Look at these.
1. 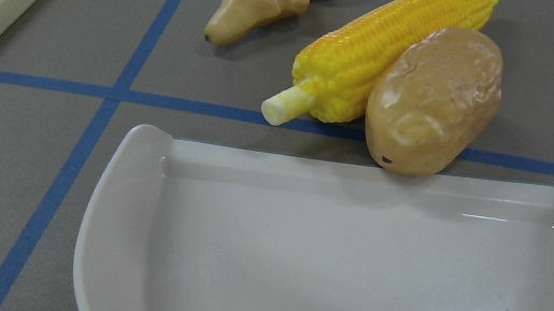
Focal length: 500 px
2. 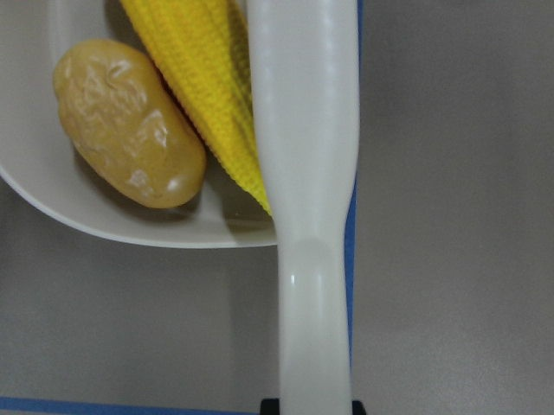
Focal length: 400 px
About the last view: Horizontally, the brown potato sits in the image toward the left.
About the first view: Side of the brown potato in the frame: right.
